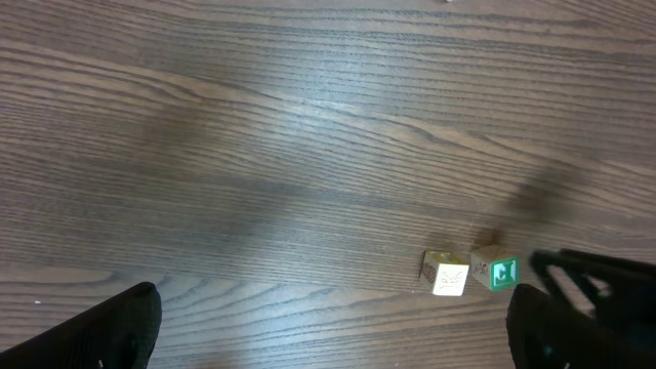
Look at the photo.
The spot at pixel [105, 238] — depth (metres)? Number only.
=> 0.259
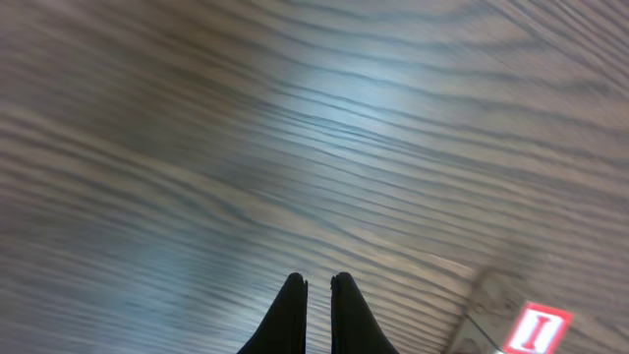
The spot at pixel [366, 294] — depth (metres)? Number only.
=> 0.172
